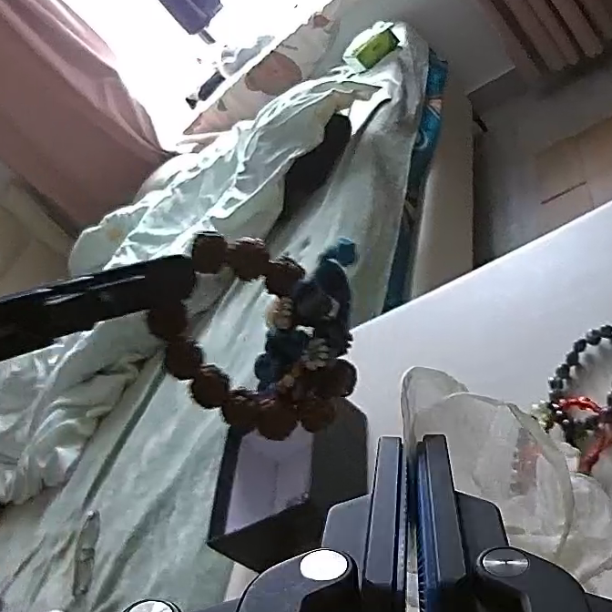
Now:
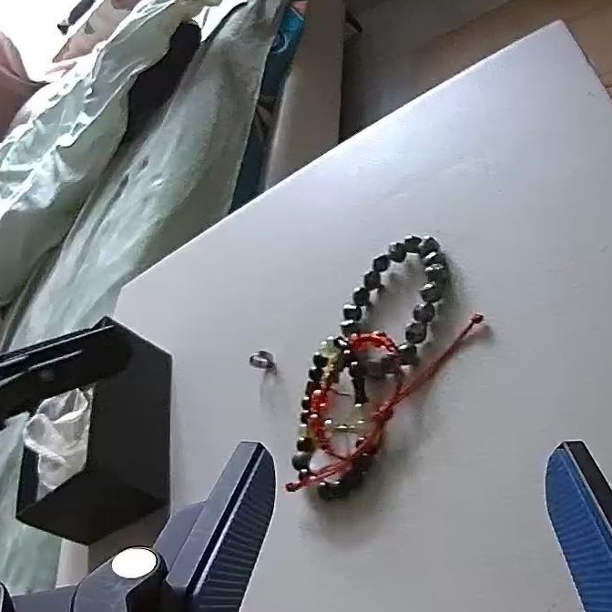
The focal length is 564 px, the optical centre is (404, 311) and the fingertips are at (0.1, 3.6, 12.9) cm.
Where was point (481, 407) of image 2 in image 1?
out of view
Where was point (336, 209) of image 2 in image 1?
[526, 300]
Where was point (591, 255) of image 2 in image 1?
out of view
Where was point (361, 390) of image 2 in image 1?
[571, 441]
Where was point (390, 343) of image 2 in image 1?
[594, 406]
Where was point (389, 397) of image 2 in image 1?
[595, 447]
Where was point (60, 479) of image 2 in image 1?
[268, 512]
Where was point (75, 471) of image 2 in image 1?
[288, 505]
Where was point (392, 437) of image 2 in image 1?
[597, 478]
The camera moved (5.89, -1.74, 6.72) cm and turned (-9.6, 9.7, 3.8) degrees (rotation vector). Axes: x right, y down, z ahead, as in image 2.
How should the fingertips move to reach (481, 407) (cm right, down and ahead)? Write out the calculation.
Same point in image 1: out of view, so can't triangulate
Estimated depth ≈ 20.6 cm
Right of the camera = (x - centre x) · depth / focal length = (481 - 404) · 20.6 / 564 = 2.8 cm
Down from the camera = (y - centre y) · depth / focal length = (407 - 311) · 20.6 / 564 = 3.5 cm
From the fingertips = (right, down, depth) - fingertips = (2.8, 3.5, 20.6) - (0.1, 3.6, 12.9) = (2.7, -0.1, 7.7) cm
Between the fingers? no
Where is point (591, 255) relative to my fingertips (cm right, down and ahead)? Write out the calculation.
Same point in image 1: out of view, so can't triangulate
Estimated depth ≈ 20.8 cm
Right of the camera ≈ 7.2 cm
Down from the camera ≈ -2.2 cm
From the fingertips = (right, down, depth) - fingertips = (7.2, -2.2, 20.8) - (0.1, 3.6, 12.9) = (7.1, -5.8, 7.9) cm
Between the fingers? no
